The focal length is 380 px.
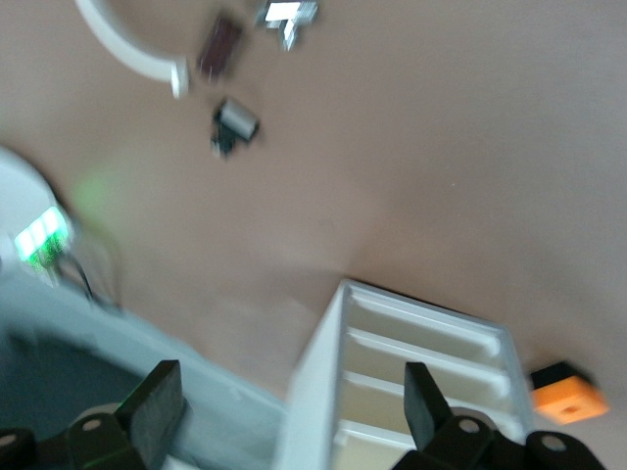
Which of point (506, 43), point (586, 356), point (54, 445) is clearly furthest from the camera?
point (586, 356)

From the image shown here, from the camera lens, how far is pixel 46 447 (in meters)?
0.102

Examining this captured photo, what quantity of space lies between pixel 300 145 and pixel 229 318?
41.6 centimetres

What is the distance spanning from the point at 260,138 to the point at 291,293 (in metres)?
0.289

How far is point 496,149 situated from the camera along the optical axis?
1.368ft

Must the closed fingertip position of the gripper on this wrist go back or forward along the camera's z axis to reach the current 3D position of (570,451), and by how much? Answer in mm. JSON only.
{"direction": "back", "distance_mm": 72}

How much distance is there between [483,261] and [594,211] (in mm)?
143

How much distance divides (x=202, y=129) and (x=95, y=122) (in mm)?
149

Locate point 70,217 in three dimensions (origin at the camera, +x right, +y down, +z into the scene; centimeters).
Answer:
(-41.0, -3.5, 62.6)

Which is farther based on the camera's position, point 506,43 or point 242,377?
point 242,377

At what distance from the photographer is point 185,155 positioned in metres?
0.499

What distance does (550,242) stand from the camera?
0.486 meters

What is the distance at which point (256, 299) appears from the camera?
0.681m

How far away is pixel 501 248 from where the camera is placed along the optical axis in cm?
50.7

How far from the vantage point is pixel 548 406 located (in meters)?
0.638

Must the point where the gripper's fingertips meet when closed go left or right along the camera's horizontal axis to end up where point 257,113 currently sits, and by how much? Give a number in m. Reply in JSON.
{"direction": "left", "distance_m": 0.059}

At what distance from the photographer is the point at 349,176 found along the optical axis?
0.476m

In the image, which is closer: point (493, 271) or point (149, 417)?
point (149, 417)

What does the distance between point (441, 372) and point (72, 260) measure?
0.673 metres

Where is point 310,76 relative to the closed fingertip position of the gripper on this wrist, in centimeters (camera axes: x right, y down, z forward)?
(0.3, -23.5, 23.7)

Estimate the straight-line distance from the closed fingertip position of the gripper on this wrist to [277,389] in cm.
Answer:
80.9

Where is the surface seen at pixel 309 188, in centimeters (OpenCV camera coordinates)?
(-1.0, -6.7, 49.9)

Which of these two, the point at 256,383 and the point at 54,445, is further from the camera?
the point at 256,383

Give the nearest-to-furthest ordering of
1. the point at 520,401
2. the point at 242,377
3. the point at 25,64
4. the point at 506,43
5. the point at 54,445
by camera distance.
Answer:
the point at 54,445 → the point at 506,43 → the point at 25,64 → the point at 520,401 → the point at 242,377

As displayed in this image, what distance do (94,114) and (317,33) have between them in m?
0.309

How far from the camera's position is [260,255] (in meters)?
0.602

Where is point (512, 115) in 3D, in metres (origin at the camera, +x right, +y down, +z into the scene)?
(0.203, -0.128, 0.390)
